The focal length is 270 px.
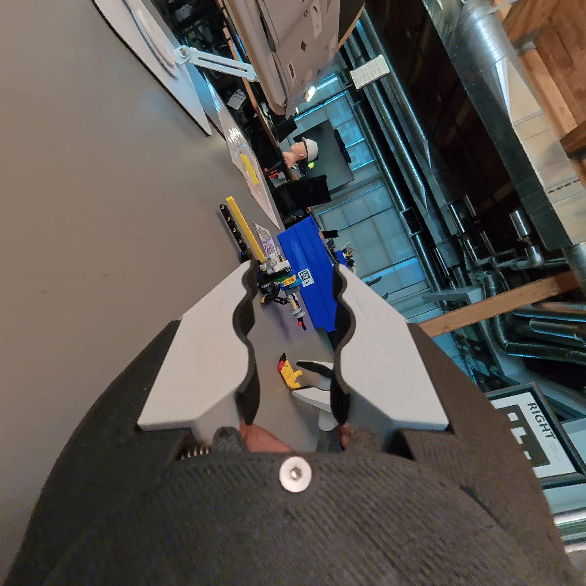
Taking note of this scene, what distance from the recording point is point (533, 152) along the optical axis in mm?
2203

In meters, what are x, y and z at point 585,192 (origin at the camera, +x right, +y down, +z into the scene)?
(2.403, -0.829, 2.121)

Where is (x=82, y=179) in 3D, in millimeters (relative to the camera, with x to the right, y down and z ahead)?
(-128, -69, 167)

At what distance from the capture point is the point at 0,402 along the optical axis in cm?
9.4

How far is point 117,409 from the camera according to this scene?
67 millimetres

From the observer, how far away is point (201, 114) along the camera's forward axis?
0.46 metres

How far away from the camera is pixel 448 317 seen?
2830 mm

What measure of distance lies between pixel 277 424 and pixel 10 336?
23.5 centimetres

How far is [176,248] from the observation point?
23.5cm

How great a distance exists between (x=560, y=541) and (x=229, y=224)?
1.202 ft

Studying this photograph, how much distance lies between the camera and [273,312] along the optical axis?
16.48 inches

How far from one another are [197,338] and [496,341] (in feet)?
15.44

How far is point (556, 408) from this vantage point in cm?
287.9

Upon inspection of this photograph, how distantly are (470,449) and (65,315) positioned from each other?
160 mm

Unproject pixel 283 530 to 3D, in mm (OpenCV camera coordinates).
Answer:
(-1, 39, 43)

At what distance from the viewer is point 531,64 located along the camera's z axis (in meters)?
2.65

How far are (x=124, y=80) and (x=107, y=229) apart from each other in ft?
0.65

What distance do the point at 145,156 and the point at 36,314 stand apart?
0.19 meters
